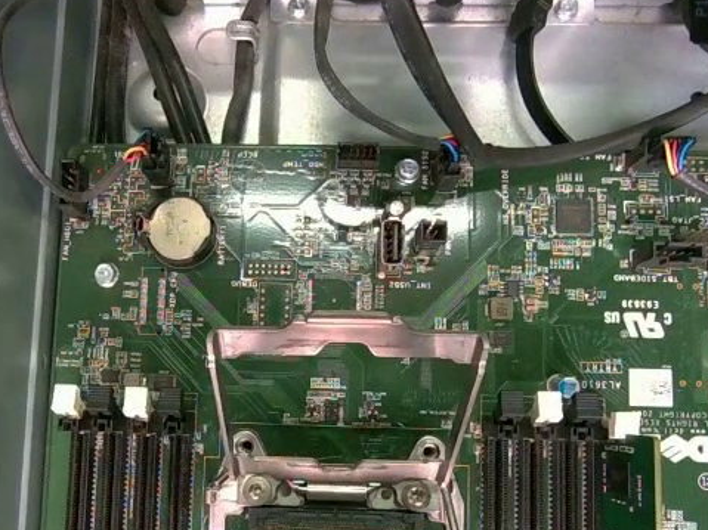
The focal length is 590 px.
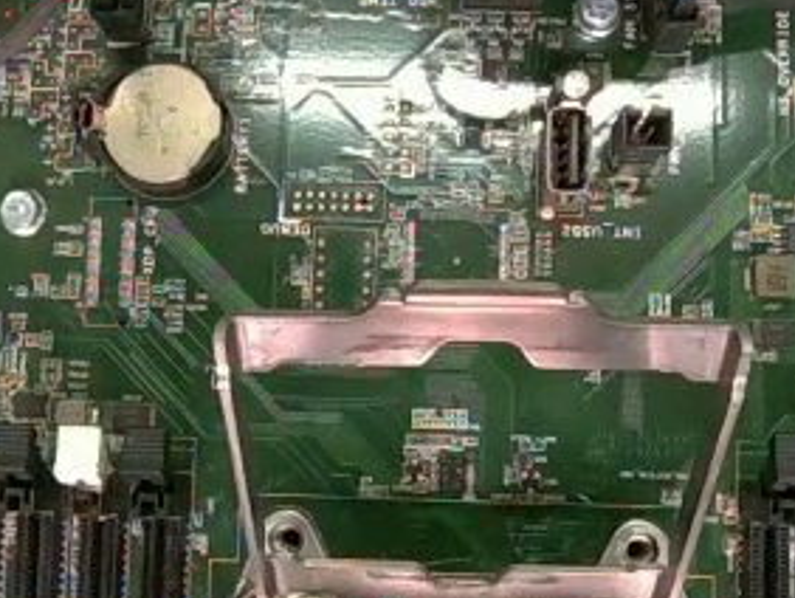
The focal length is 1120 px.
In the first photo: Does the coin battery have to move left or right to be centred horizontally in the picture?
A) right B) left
A
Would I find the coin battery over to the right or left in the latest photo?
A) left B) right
A
